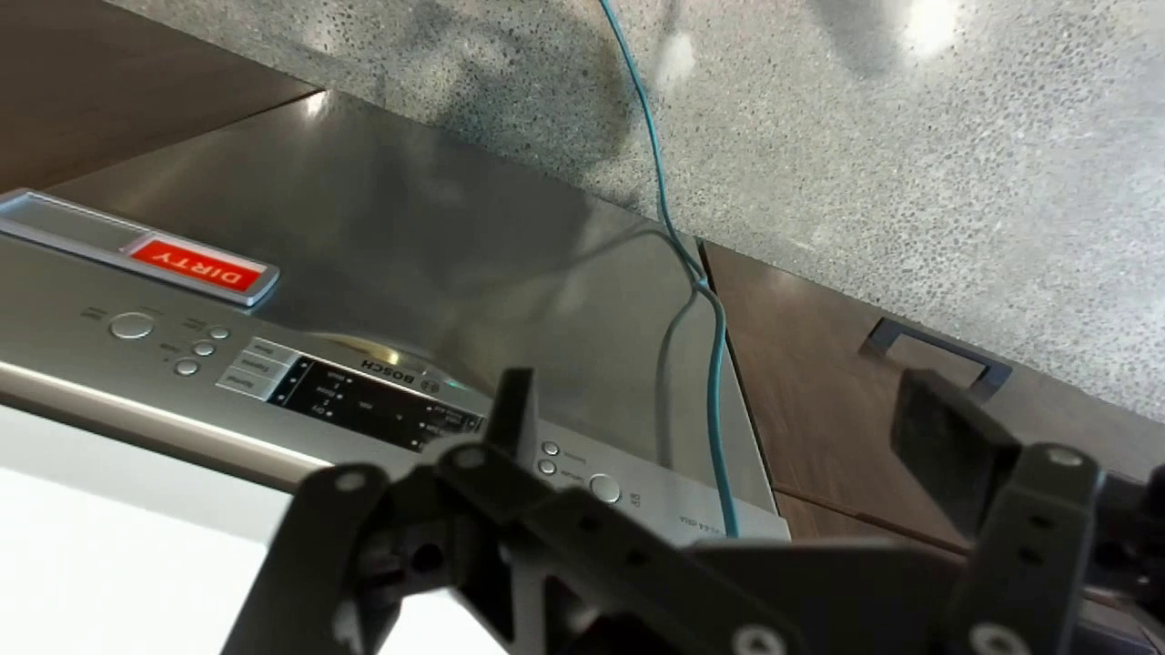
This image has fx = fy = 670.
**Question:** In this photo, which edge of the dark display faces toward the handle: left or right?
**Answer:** right

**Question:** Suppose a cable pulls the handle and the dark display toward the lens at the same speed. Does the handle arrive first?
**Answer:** no

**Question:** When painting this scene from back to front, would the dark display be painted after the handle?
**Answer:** yes

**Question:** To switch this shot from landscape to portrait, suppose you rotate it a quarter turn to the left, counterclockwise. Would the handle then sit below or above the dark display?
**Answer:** above

